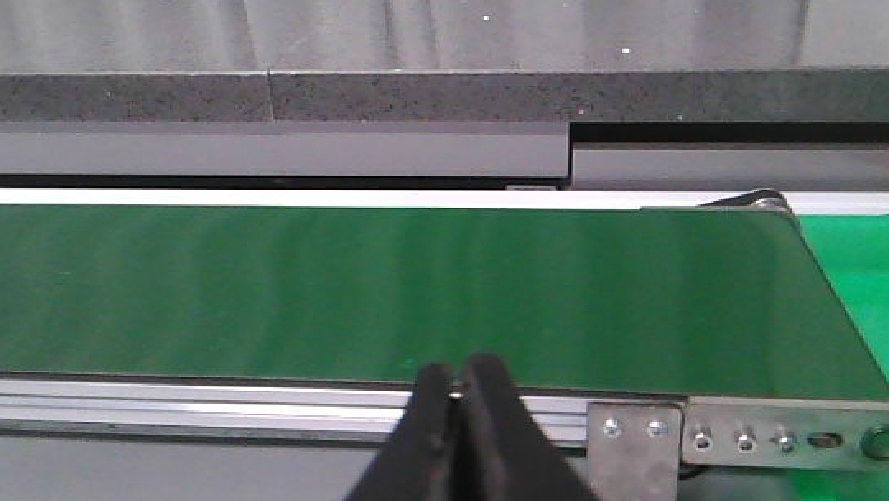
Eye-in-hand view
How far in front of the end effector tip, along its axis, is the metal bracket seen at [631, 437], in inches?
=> 5.6in
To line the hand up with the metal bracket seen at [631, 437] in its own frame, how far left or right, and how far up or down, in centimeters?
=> right 6.2cm, down 11.0cm
